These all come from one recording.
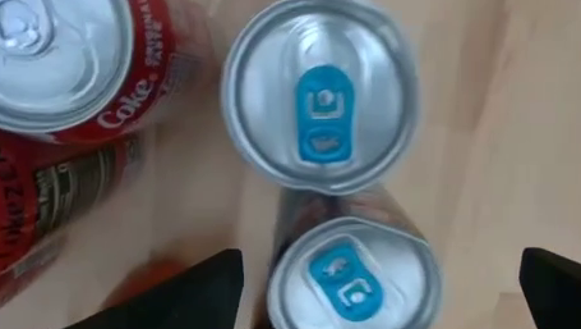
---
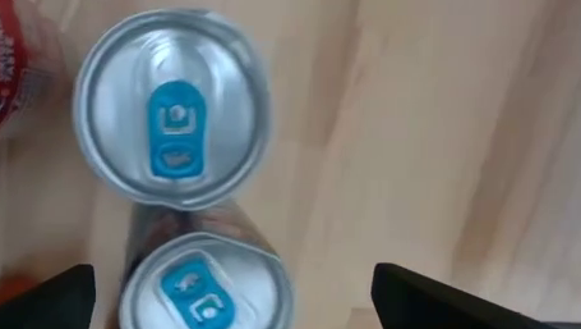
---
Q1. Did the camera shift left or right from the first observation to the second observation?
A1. right

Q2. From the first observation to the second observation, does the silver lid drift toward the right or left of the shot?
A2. left

